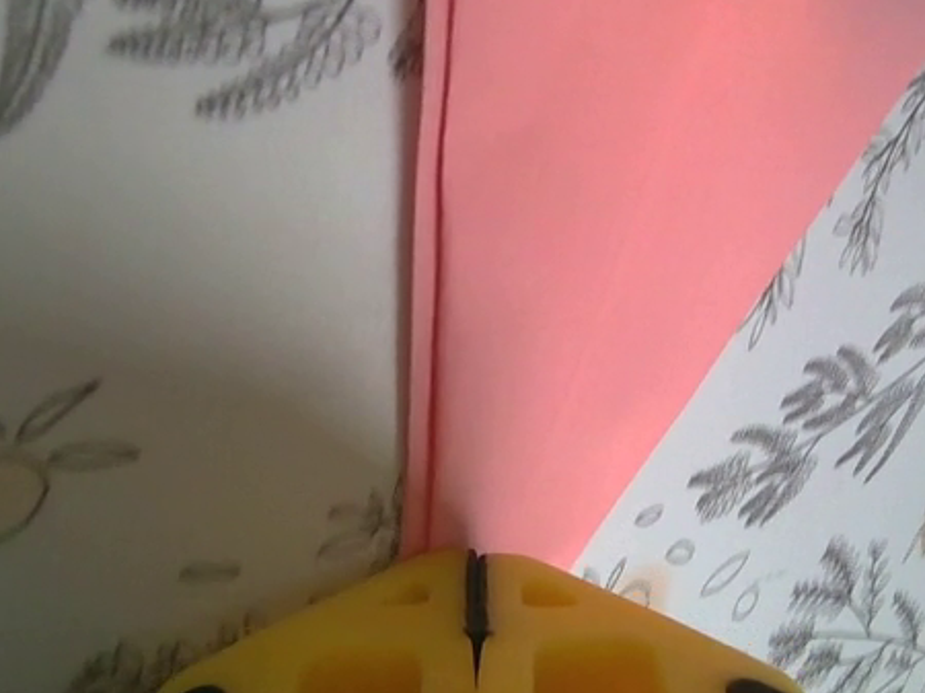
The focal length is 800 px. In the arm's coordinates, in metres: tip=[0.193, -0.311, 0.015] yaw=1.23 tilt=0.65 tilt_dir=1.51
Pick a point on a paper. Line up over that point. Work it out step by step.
Paper: pixel (617, 177)
Where the gripper would land: (460, 582)
Error right in the picture ≈ 0.021 m
Error up in the picture ≈ 0.047 m
Picture right, in the arm's axes = (cos(yaw), sin(yaw)) = (cos(1.23), sin(1.23)) = (0.334, 0.942)
Picture up, in the arm's axes = (-sin(yaw), cos(yaw)) = (-0.942, 0.334)
Move = error right × picture right + error up × picture up = 0.021 × (0.334, 0.942) + 0.047 × (-0.942, 0.334) = (-0.037, 0.035) m
Target = tip + move = (0.193, -0.311) + (-0.037, 0.035) = (0.156, -0.276) m
Distance to move = √((-0.037)² + 0.035²) = 0.051 m
Lined up to begin with (within 0.02 m)? 0.051 ≥ 0.02, so no
